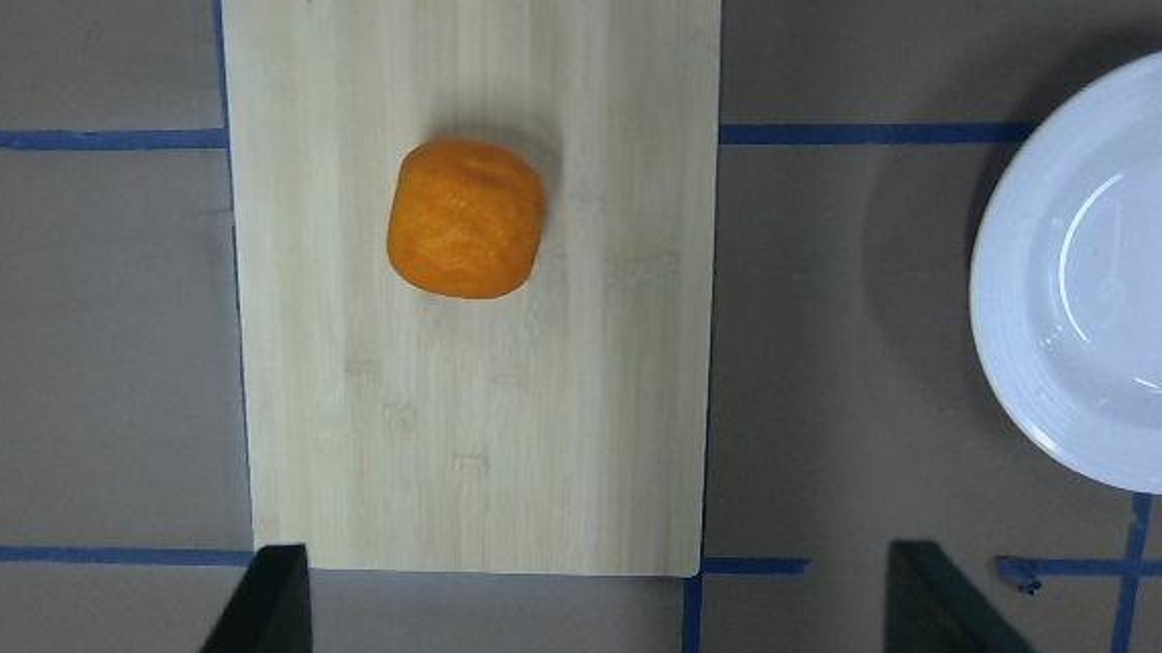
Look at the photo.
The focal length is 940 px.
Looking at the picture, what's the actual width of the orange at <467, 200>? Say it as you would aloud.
Six centimetres.
